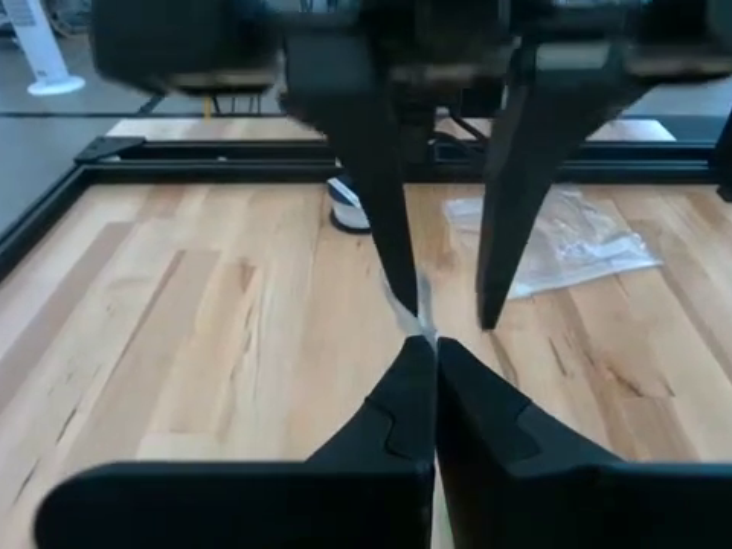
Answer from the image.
Operator: How much distance separates the camera from the spot at pixel (528,168)?
Robot: 13.4 cm.
Operator: Of the two, the spot at pixel (452,238) and the spot at pixel (313,321), which is closest to the camera?
Robot: The spot at pixel (313,321).
Operator: Could you estimate how far the spot at pixel (174,177) is from the camera?
Robot: 56.5 cm.
Operator: please estimate depth for the spot at pixel (308,266)
Robot: 44.8 cm.
Operator: please estimate depth for the spot at pixel (456,232)
Robot: 48.0 cm.
Operator: Determine the distance from the spot at pixel (456,232) to the spot at pixel (528,168).
Robot: 34.9 cm.
